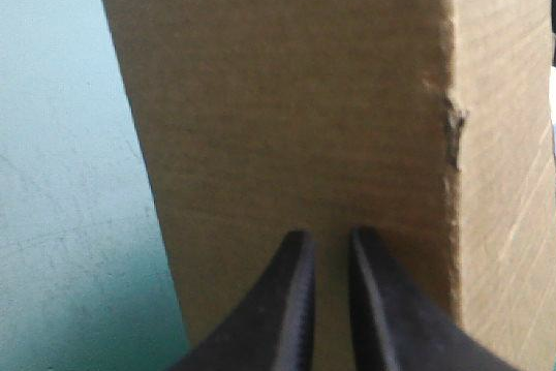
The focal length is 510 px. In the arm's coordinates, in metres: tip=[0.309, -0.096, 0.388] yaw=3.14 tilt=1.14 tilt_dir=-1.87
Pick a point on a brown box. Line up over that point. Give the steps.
Brown box: at (336, 70)
Going straight down, the gripper lands at: (322, 274)
Error right in the picture: about -0.017 m (measured parallel to the ground, though from here the point appears right of the landing spot)
Error up in the picture: about 0.028 m
Picture right, in the arm's axes = (cos(yaw), sin(yaw)) = (cos(3.14), sin(3.14)) = (-1.000, 0.002)
Picture up, in the arm's axes = (-sin(yaw), cos(yaw)) = (-0.002, -1.000)
Move = error right * picture right + error up * picture up = -0.017 * (-1.000, 0.002) + 0.028 * (-0.002, -1.000) = (0.017, -0.028) m
New position = tip + move = (0.309, -0.096) + (0.017, -0.028) = (0.326, -0.124) m
Distance to move = sqrt(0.017^2 + (-0.028)^2) = 0.033 m
Lined up to begin with (within 0.02 m)? 0.033 >= 0.02, so no
